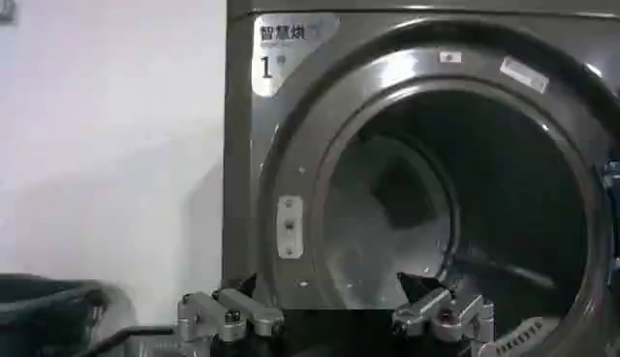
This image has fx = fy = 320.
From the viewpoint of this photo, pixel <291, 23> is 0.17 meters away.
